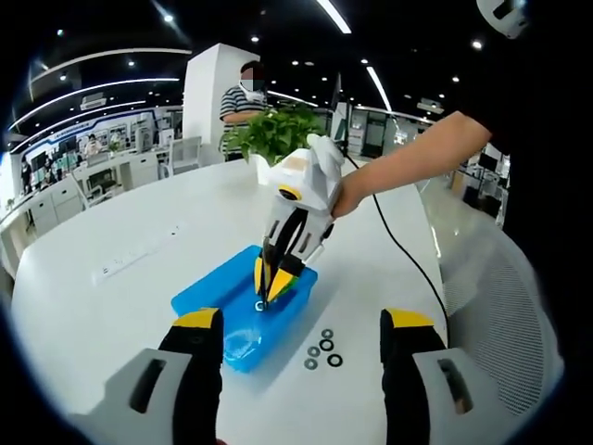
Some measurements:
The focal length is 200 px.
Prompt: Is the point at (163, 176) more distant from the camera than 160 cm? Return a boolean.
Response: true

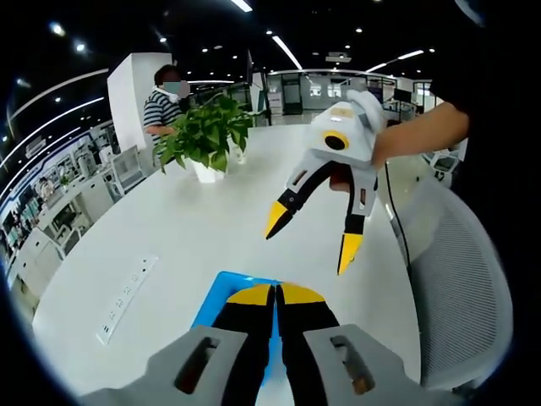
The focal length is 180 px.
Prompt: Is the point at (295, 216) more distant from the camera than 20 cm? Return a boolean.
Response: true

